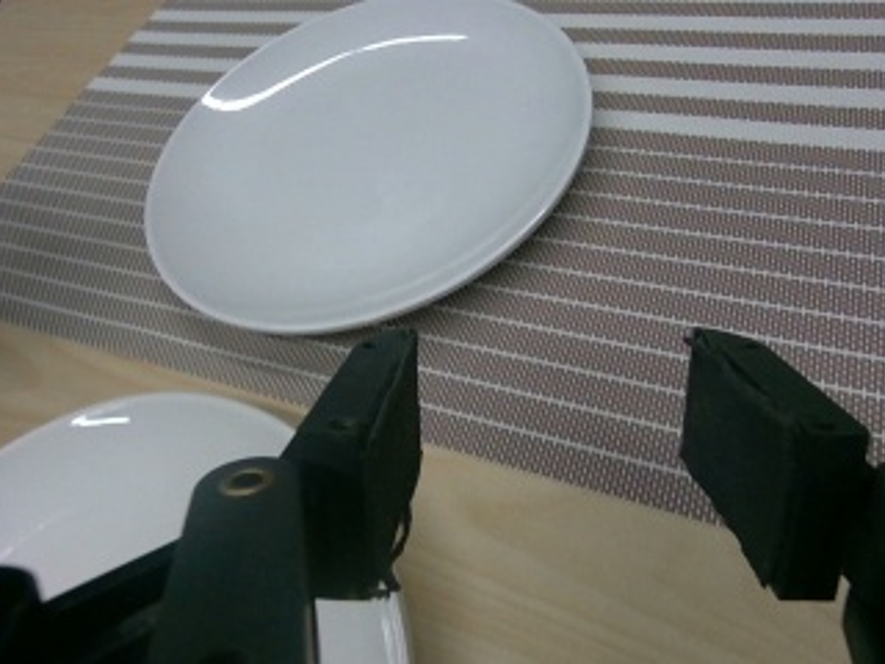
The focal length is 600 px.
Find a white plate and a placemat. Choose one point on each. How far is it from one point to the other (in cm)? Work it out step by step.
White plate: pixel (371, 159), depth ≈ 27.4 cm
Placemat: pixel (750, 217), depth ≈ 22.0 cm
Difference in the image plane ≈ 15.5 cm
Depth difference = 27.4 − 22.0 = 5.4 cm
Straight-line distance = √(difference in the image plane² + depth difference²) = √(15.5² + 5.4²) = 16.4 cm
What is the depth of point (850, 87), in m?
0.242
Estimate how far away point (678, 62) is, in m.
0.270
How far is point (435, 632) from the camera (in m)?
0.172
